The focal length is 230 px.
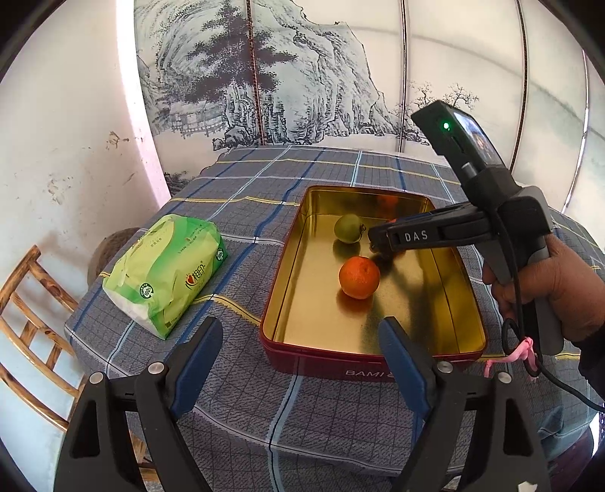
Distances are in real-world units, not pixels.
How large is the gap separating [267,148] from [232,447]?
2.306ft

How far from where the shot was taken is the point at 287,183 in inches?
17.21

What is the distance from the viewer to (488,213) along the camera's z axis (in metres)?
0.108

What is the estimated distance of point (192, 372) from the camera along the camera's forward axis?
2.83 inches

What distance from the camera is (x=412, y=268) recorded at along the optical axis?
10.10 inches

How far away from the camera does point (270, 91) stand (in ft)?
2.062

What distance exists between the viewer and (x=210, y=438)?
128 mm

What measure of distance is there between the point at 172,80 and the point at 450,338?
103.7 cm

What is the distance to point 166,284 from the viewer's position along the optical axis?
0.195 metres

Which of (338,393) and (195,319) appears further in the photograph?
(195,319)

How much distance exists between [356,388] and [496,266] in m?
0.138

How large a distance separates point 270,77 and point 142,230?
62.0 centimetres

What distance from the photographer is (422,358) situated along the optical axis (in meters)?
0.074

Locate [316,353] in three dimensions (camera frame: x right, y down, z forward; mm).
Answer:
(10, 62, 142)

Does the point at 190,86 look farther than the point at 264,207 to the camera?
Yes

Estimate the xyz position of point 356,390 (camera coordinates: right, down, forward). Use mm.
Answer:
(43, 105, 159)

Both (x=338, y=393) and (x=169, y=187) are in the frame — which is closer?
(x=338, y=393)

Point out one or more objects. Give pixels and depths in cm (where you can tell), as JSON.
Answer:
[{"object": "red tin", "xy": [287, 265]}, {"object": "green tissue pack", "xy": [166, 271], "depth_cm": 19.8}, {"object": "wooden chair", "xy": [53, 287]}, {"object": "green fruit", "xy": [348, 228], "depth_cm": 27.1}]
